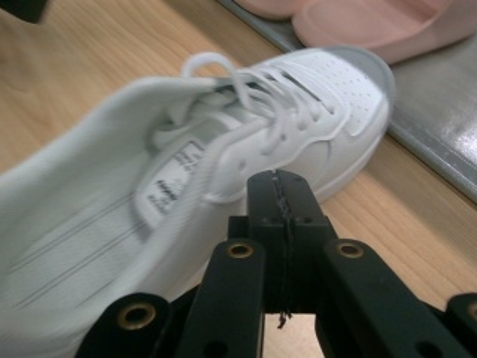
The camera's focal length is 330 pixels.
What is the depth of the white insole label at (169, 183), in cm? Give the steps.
Physical span ~ 5.0 cm
Endpoints: (143, 216), (200, 145)
Span in the image = sqrt((200 - 143)**2 + (216 - 145)**2) = 91 px
Distance from the camera = focal length * physical span / span in the image = 330 * 5.0 / 91 = 18.1 cm
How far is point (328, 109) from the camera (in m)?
0.186
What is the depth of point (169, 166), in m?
0.182
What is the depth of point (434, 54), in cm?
31.8
